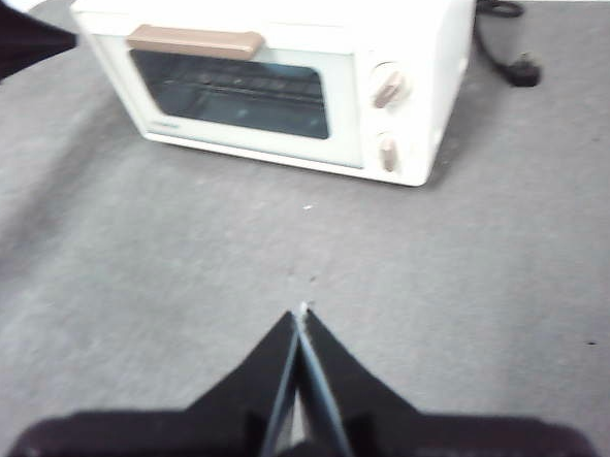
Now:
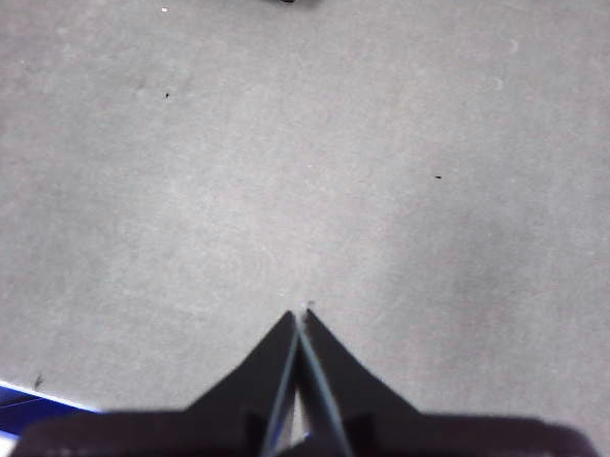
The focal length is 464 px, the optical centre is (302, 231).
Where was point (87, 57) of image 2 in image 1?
[248, 253]
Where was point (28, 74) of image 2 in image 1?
[204, 272]
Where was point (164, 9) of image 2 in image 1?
[308, 206]
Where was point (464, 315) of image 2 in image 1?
out of view
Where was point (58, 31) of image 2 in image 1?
[226, 234]
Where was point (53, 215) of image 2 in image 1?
hidden
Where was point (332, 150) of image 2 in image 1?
[471, 320]
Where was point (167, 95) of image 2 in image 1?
[313, 279]
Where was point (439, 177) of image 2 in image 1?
[593, 344]
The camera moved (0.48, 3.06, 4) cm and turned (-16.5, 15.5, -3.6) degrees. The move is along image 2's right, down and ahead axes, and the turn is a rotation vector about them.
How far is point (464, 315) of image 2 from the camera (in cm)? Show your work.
Match in image 1: out of view, so can't triangulate
Depth by eye ≈ 36.9 cm
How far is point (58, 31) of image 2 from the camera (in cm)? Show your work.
Match in image 1: (226, 234)
Lens distortion: small
With the camera's turn undone = (226, 234) rotated by (16.5, -15.5, 3.6) degrees = (84, 80)
Disparity in y = 80 − 31 = 49 px
Pixels from centre = 80 − 231 = -151 px
Depth = (focal length × move down − pixels from centre × move ahead) / disparity = (464 × 3.06 − (-151) × 4) / 49 = (1419.84 − (-604)) / 49 = 2023.84 / 49 = 41.3 cm
